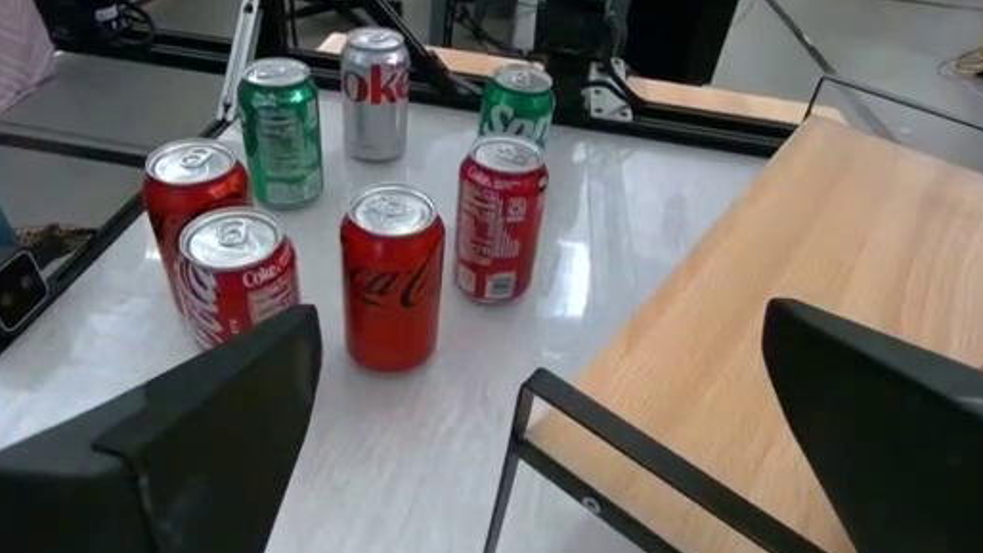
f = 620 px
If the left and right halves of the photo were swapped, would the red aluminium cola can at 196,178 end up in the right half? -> yes
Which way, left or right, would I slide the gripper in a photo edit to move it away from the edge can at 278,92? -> right
